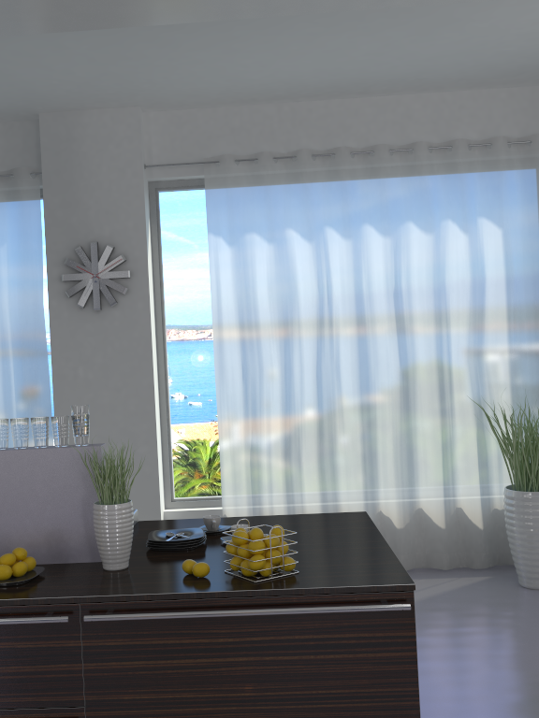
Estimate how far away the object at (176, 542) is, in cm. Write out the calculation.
Opposite edges: (147, 542), (205, 542)
True size ~ 23.9 cm
Size in the image = 205 - 147 = 58 px
Focal length ~ 830 px
Depth = focal length * true size / size in the image = 830 * 23.9 / 58 = 342.0 cm
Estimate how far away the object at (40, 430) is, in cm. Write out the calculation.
Opposite edges: (39, 417), (40, 447)
True size ~ 12.0 cm
Size in the image = sqrt((40 - 39)**2 + (447 - 417)**2) = 30 px
Depth = focal length * true size / size in the image = 830 * 12.0 / 30 = 332.0 cm
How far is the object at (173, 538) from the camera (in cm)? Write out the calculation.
Opposite edges: (147, 540), (205, 537)
True size ~ 23.8 cm
Size in the image = sqrt((205 - 147)**2 + (540 - 537)**2) = 58 px
Depth = focal length * true size / size in the image = 830 * 23.8 / 58 = 340.6 cm
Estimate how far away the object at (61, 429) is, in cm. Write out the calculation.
Opposite edges: (60, 415), (60, 447)
True size ~ 12.3 cm
Size in the image = 447 - 415 = 32 px
Depth = focal length * true size / size in the image = 830 * 12.3 / 32 = 319.0 cm
